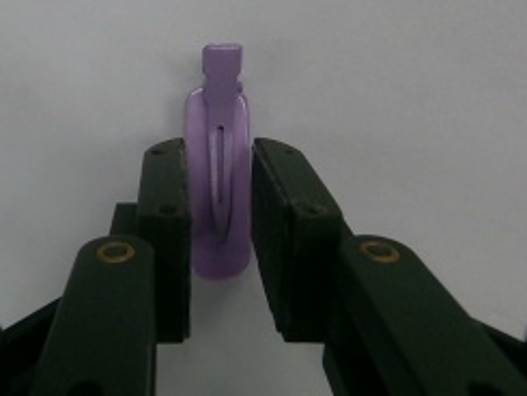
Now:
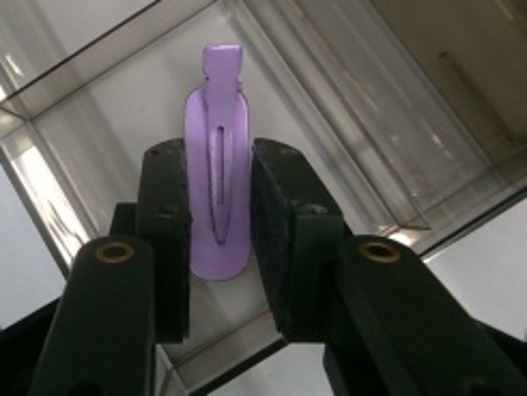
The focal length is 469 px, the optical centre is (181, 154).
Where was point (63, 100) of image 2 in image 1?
out of view
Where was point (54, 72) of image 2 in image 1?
out of view
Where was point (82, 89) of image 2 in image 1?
out of view
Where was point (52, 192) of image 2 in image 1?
out of view
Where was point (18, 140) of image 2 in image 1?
out of view
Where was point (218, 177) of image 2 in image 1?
moved
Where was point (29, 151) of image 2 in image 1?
out of view
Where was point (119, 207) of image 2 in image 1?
on the gripper
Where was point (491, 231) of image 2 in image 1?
out of view
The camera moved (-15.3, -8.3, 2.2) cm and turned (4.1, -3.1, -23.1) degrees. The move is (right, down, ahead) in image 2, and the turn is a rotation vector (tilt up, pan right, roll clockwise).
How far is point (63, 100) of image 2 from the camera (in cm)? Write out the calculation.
In image 1: out of view, so can't triangulate
Depth ≈ 12.1 cm
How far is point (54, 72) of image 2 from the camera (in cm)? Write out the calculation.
In image 1: out of view, so can't triangulate
Depth ≈ 12.2 cm
